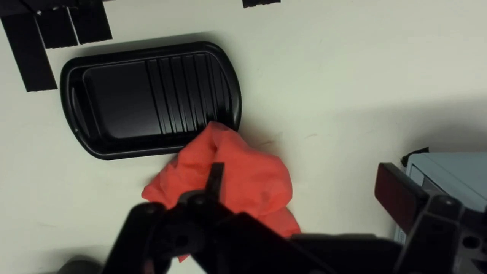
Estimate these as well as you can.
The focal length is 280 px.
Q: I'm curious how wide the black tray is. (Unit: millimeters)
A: 152 mm
